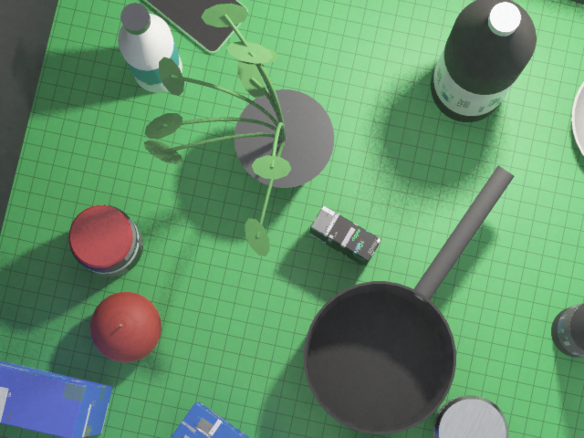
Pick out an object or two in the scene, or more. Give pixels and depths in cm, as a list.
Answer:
- pot (391,340): 161.5 cm

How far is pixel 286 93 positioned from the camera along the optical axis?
1.55 meters

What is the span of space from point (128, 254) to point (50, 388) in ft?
0.68

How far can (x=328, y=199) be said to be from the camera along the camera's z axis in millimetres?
1641

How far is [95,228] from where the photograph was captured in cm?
153.8

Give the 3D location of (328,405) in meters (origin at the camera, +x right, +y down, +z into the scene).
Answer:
(0.042, 0.218, 1.606)

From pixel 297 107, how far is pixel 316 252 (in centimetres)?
18.6

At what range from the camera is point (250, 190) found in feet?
5.39

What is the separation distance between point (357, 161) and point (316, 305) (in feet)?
0.59

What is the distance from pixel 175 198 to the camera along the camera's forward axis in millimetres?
1642

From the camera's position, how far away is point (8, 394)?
4.603 feet

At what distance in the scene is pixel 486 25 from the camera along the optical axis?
1.37 m

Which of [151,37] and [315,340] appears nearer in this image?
[151,37]

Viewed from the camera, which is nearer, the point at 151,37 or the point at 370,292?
the point at 151,37

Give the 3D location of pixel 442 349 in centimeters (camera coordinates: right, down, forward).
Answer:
(17.7, 15.4, 161.4)

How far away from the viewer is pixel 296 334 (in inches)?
63.81

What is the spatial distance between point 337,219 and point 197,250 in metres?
0.19

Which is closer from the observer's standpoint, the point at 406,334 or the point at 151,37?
the point at 151,37
